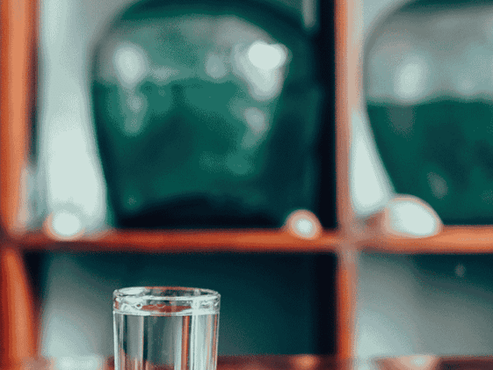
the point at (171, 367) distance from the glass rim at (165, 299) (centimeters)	3
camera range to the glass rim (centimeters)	51
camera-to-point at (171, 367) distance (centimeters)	51
